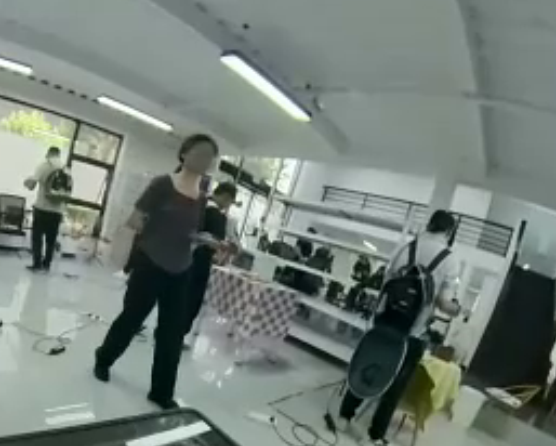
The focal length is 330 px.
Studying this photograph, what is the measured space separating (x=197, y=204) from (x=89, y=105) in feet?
15.87

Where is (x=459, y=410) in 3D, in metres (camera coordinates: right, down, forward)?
(1.954, 1.767, 2.785)

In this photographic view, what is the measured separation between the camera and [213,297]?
10.247 feet

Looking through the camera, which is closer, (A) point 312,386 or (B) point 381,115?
(A) point 312,386

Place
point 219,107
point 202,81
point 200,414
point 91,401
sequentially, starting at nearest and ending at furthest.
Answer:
point 200,414
point 91,401
point 202,81
point 219,107

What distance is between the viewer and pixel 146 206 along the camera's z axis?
1655 millimetres

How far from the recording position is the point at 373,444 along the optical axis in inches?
73.70

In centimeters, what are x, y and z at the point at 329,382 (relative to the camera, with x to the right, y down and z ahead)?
(54.4, 151.6, 291.7)

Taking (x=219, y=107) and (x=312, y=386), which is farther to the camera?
(x=219, y=107)

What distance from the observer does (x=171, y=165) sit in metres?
6.22

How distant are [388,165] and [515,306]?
3807 mm

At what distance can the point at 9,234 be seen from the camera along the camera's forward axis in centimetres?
438.9

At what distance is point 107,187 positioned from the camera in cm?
567.9

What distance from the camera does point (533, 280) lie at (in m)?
5.62

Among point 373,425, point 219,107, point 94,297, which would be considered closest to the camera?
point 373,425

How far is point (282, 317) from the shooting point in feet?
9.73

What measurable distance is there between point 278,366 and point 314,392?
52.0 cm

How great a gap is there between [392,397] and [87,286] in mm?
3738

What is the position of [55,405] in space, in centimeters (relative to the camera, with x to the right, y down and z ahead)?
(-117.2, 87.2, 126.9)

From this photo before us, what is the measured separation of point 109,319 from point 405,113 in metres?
3.62

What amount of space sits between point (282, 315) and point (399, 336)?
1.30 meters

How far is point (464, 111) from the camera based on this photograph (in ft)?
9.62

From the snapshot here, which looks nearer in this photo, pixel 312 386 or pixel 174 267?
pixel 174 267
